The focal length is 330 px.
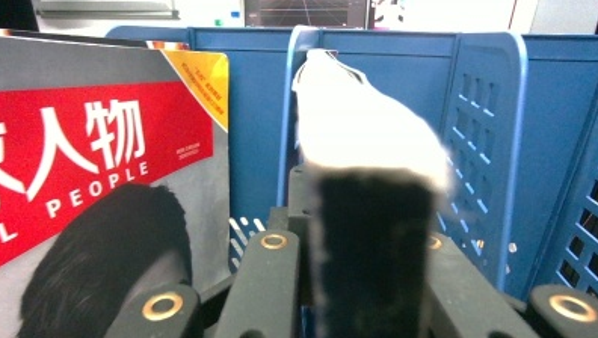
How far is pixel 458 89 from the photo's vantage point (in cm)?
17.8

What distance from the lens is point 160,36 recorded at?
0.177m

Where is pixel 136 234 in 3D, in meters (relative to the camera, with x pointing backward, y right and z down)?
(-0.155, -0.076, 0.031)

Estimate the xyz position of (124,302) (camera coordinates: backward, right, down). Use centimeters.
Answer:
(-14.6, -7.8, 6.0)

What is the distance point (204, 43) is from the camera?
209mm

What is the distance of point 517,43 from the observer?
0.378 feet

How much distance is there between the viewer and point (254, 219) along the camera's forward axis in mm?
253

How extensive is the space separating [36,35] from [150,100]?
0.052 m

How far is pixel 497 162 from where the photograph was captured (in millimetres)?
124

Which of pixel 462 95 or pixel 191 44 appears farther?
pixel 191 44

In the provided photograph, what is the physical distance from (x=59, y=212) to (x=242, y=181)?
0.431ft

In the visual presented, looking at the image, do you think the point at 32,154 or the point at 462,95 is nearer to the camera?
the point at 32,154

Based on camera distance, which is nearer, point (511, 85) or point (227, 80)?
point (511, 85)

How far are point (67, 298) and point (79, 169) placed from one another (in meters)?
0.046

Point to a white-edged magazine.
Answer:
[363, 127]

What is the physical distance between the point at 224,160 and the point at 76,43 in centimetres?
11.5

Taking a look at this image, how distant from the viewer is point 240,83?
213 millimetres

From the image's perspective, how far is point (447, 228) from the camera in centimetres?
18.0
